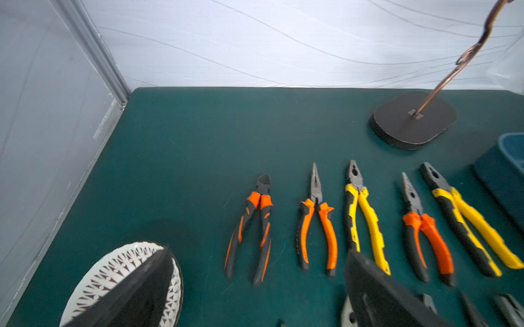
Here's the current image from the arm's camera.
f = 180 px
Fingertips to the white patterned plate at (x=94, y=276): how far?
About 22.9 centimetres.
